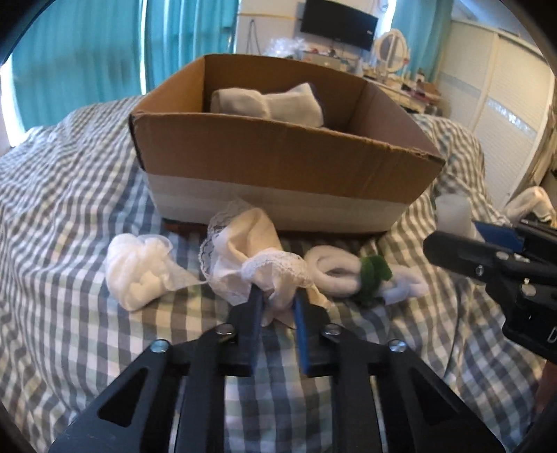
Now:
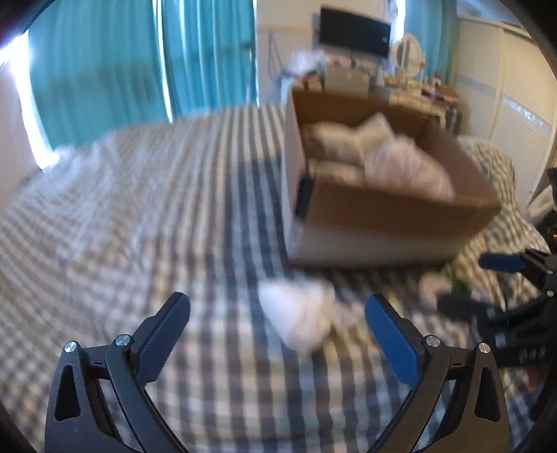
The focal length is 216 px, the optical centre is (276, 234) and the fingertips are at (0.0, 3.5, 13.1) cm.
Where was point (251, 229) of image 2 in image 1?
[144, 190]
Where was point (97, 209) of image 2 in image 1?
[39, 179]
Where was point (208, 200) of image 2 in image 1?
[118, 167]
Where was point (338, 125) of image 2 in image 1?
[253, 90]
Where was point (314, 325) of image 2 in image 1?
[129, 275]
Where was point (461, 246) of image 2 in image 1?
[394, 218]
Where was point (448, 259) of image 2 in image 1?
[374, 233]
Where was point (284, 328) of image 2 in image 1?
[107, 277]
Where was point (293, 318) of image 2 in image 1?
[111, 267]
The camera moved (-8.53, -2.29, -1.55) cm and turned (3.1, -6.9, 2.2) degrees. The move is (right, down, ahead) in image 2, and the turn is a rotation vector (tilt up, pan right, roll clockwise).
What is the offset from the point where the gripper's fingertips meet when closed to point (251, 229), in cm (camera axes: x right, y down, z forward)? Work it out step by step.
In image 1: (144, 190)
Lens distortion: too large to triangulate
Depth by eye ≈ 21.6 cm
Right of the camera = (x - centre x) · depth / focal length = (251 - 276) · 21.6 / 216 = -2.5 cm
Down from the camera = (y - centre y) · depth / focal length = (229 - 234) · 21.6 / 216 = -0.5 cm
Offset = (right, down, depth) - fingertips = (-2.5, -0.5, 21.6) - (0.0, 3.5, 13.1) = (-2.5, -4.0, 8.5) cm
Would closing now pinch that exact spot? no
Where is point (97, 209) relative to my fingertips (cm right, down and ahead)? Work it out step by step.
In image 1: (39, 179)
Lens distortion: too large to triangulate
Depth by eye ≈ 20.4 cm
Right of the camera ≈ -23.1 cm
Down from the camera ≈ -3.3 cm
Offset = (right, down, depth) - fingertips = (-23.1, -3.3, 20.4) - (0.0, 3.5, 13.1) = (-23.1, -6.8, 7.3) cm
Would closing now pinch that exact spot? no
